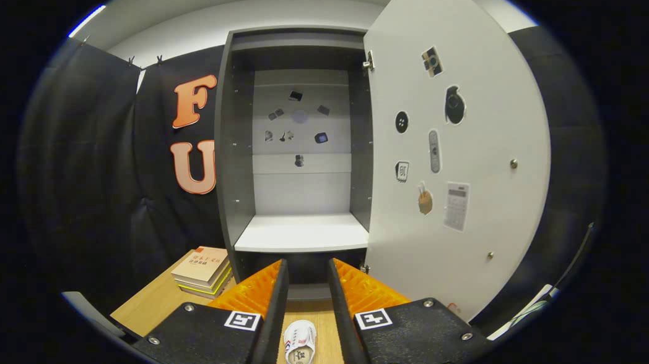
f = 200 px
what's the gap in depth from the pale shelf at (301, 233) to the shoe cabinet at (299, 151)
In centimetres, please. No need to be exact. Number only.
16
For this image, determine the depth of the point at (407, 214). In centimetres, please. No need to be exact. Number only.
30
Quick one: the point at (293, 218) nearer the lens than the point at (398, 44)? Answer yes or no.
No
